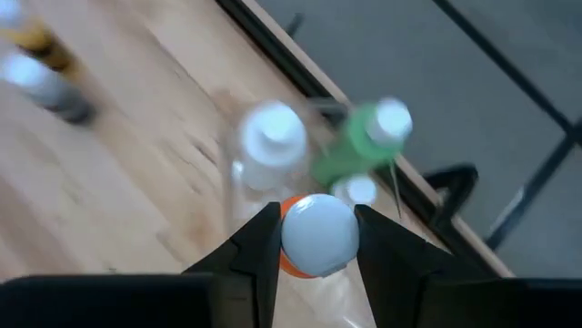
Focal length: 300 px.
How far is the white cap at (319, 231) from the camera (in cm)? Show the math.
Real span: about 2.8 cm
Endpoints: (319, 194), (319, 277)
Apparent span = 277 - 194 = 83 px
Depth = focal length * real span / apparent span = 300 * 2.8 / 83 = 10.1 cm
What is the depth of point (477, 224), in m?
1.36
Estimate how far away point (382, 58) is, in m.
1.48
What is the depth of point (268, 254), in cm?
7.4
